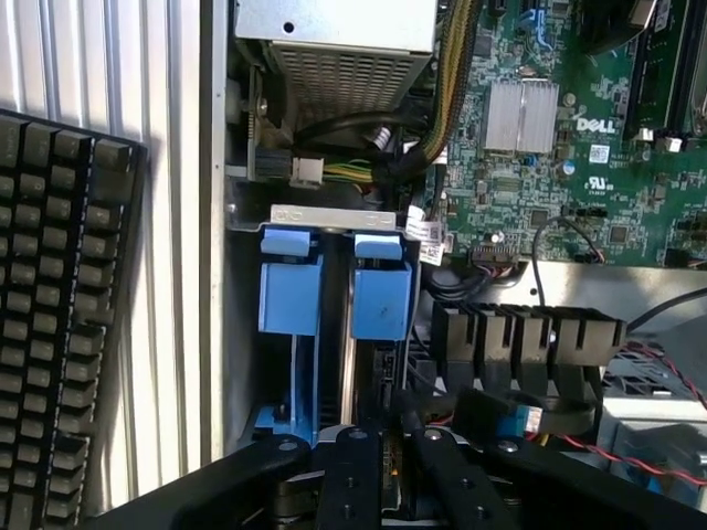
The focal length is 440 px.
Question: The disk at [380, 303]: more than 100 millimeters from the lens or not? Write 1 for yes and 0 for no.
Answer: 1

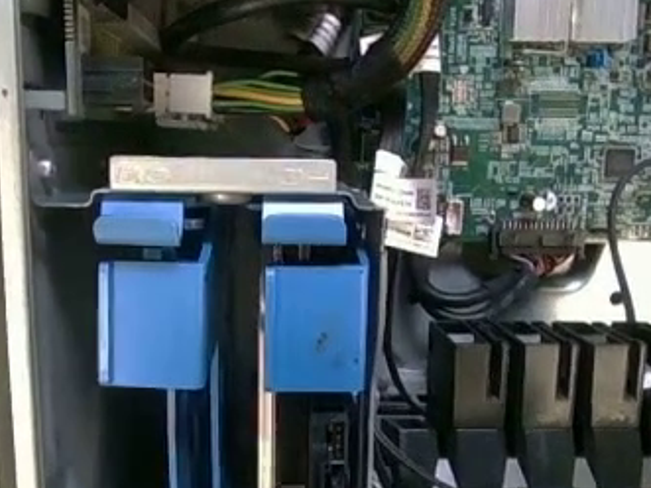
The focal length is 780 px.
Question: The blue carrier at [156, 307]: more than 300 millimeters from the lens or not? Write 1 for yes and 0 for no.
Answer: 0

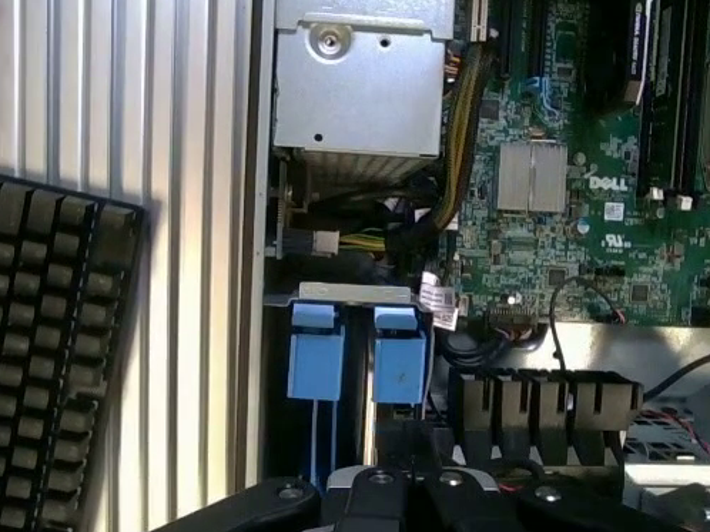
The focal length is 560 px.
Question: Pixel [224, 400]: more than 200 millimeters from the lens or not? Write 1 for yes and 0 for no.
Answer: 1

